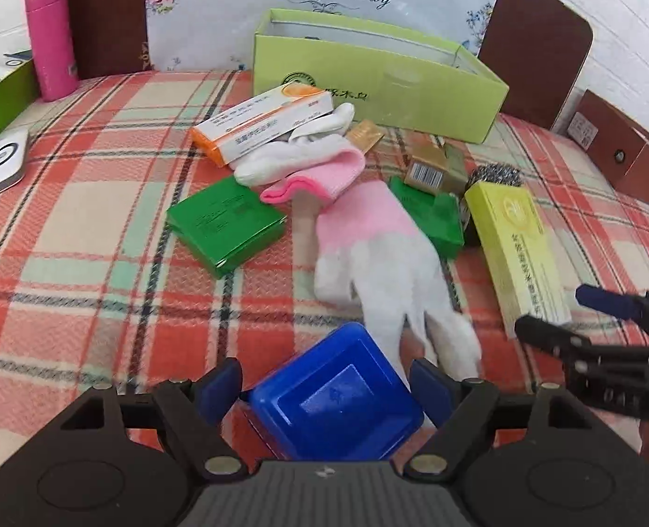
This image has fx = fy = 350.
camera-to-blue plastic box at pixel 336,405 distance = 124 mm
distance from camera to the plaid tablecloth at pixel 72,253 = 204 mm
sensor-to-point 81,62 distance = 374 mm
